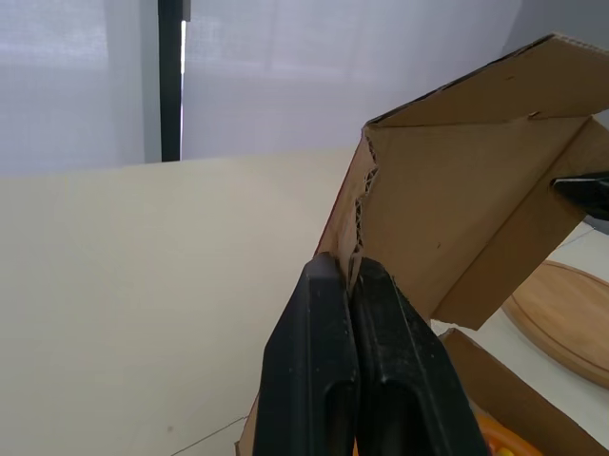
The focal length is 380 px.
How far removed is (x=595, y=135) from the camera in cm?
21.4

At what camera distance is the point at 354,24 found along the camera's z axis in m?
0.804

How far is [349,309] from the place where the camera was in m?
0.073

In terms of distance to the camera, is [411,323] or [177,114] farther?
[177,114]

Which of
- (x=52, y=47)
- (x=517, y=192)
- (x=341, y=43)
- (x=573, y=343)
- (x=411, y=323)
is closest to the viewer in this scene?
(x=411, y=323)

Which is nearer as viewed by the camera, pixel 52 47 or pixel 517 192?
pixel 517 192

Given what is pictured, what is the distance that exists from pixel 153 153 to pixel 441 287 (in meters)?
0.668

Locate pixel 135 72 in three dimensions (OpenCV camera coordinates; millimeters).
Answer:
(-302, -276, 658)

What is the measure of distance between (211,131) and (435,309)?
645 mm

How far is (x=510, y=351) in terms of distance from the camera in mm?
361

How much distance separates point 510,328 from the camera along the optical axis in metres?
0.390

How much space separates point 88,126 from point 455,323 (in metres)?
0.682

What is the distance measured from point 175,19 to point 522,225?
64.7 centimetres

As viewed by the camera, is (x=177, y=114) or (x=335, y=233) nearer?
(x=335, y=233)

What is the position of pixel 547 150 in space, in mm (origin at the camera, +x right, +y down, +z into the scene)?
(136, -44, 209)

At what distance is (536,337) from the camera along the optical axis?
373 millimetres

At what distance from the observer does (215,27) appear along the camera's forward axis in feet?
2.230

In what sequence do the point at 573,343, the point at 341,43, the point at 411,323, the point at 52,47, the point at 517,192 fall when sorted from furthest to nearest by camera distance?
the point at 341,43 → the point at 52,47 → the point at 573,343 → the point at 517,192 → the point at 411,323

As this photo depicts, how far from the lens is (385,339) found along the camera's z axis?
0.207 ft

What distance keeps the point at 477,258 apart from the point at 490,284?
0.084ft

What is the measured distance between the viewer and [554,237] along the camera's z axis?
24.5cm

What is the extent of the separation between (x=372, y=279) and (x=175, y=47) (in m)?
0.719

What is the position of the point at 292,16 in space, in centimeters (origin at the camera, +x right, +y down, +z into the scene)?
(-2.7, -42.1, 73.9)
